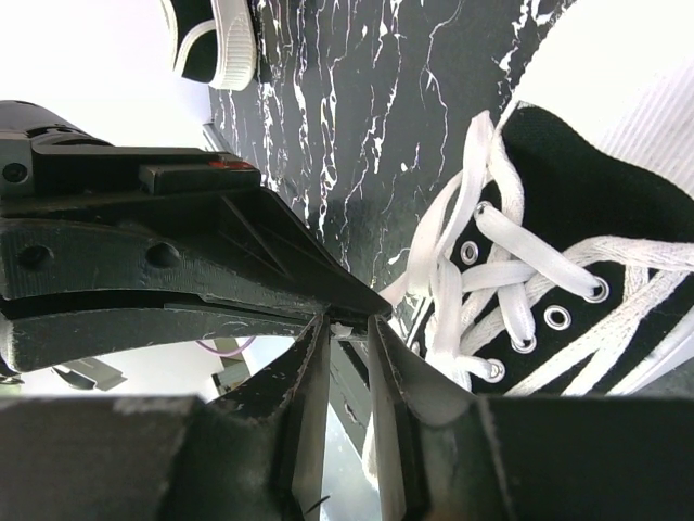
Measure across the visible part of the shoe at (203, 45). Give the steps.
Actual size ~ 8.2 cm
Endpoints: (169, 45), (255, 45)
Size in pixels = 255 - 169 = 86 px
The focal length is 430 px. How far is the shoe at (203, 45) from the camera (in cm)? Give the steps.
Depth = focal length * actual size / size in pixels = 430 * 8.2 / 86 = 41.0 cm
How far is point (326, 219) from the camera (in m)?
0.404
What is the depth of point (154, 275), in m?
0.135
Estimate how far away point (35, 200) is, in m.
0.128
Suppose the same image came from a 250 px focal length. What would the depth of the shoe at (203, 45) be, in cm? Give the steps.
Depth = focal length * actual size / size in pixels = 250 * 8.2 / 86 = 23.8 cm
